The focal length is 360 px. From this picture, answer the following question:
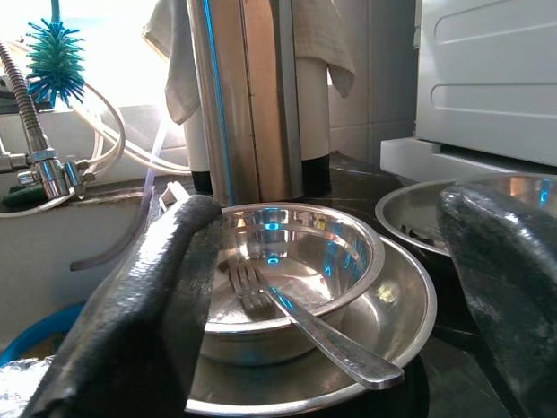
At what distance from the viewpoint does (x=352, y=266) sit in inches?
8.13

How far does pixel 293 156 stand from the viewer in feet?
1.264

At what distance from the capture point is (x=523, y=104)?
1.143 feet

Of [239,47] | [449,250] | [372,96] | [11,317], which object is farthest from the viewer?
[372,96]

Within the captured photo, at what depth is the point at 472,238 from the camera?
8.2 cm

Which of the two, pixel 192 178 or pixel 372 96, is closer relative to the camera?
pixel 192 178

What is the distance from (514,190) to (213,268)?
294mm

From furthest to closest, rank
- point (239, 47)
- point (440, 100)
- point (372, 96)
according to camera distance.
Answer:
point (372, 96)
point (440, 100)
point (239, 47)

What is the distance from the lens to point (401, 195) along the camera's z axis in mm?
318

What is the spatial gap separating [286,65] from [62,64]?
0.237 meters

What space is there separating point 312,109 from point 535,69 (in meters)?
0.240

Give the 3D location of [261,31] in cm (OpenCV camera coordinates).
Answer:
(-1.7, -17.0, 33.7)

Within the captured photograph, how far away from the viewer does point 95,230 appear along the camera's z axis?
0.529 meters

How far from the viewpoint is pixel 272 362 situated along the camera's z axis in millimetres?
181

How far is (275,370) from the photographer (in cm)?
17.9

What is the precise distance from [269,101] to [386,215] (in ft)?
0.541

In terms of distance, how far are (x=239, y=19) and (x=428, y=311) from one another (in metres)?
0.301

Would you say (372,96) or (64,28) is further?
(372,96)

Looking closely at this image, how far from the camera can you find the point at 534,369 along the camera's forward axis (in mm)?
68

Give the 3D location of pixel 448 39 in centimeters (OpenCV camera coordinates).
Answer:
(20.2, -20.2, 41.9)

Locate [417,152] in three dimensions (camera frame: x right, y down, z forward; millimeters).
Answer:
(190, -79, 490)

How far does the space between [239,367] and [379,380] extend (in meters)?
0.101
